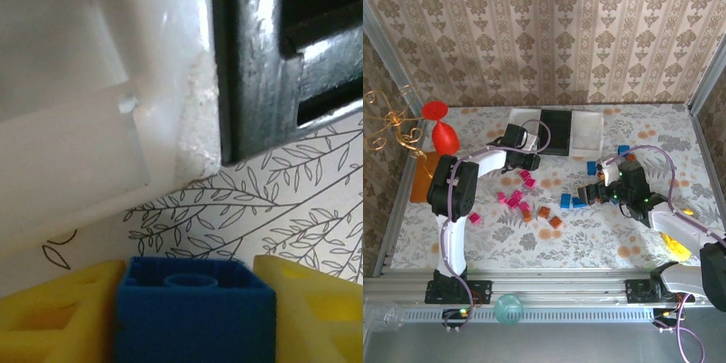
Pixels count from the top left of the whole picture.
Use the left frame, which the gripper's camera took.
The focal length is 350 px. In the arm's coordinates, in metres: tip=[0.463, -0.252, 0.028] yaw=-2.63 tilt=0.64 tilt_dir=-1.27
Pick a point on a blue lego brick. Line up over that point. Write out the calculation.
Blue lego brick: at (192, 304)
Spot straight below the gripper: (190, 275)
Offset right in the picture ≈ -0.004 m
Offset up in the picture ≈ -0.001 m
Picture right, in the arm's axes = (cos(yaw), sin(yaw)) = (cos(-2.63), sin(-2.63)) = (-0.872, -0.490)
Picture up, in the arm's axes = (-sin(yaw), cos(yaw)) = (0.490, -0.872)
Move = offset right × picture right + offset up × picture up = -0.004 × (-0.872, -0.490) + (-0.001) × (0.490, -0.872) = (0.003, 0.003) m
Goal = tip + move = (0.463, -0.252) + (0.003, 0.003) = (0.466, -0.249) m
Length of the move = √(0.003² + 0.003²) = 0.004 m
Lined up before the move (within 0.02 m)? 0.004 < 0.02, so yes
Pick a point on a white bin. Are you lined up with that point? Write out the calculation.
White bin: at (18, 65)
Spot straight below the gripper: (190, 275)
Offset right in the picture ≈ -0.047 m
Offset up in the picture ≈ 0.056 m
Picture right, in the arm's axes = (cos(yaw), sin(yaw)) = (cos(-2.63), sin(-2.63)) = (-0.872, -0.490)
Picture up, in the arm's axes = (-sin(yaw), cos(yaw)) = (0.490, -0.872)
Move = offset right × picture right + offset up × picture up = -0.047 × (-0.872, -0.490) + 0.056 × (0.490, -0.872) = (0.068, -0.026) m
Goal = tip + move = (0.463, -0.252) + (0.068, -0.026) = (0.531, -0.278) m
Length of the move = √(0.068² + (-0.026)²) = 0.073 m
Lined up (within 0.02 m)? 0.073 ≥ 0.02, so no
